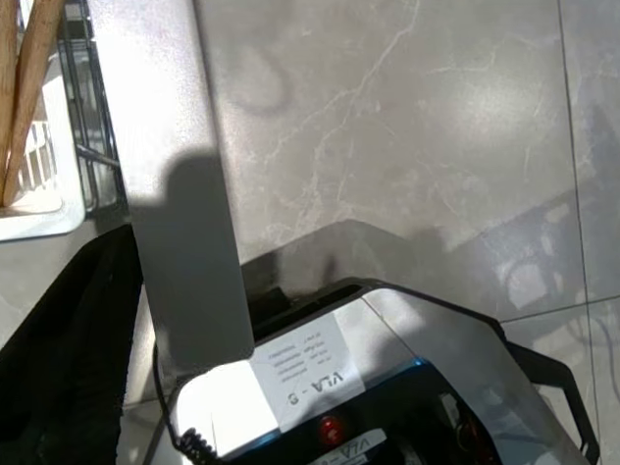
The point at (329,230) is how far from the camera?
Roughly 94.8 cm.

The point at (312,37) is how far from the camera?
Roughly 91.7 cm.

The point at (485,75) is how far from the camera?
Roughly 96.9 cm.

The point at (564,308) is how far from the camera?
Roughly 102.6 cm.

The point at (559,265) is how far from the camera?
Roughly 101.7 cm.

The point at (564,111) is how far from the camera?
Roughly 99.3 cm.

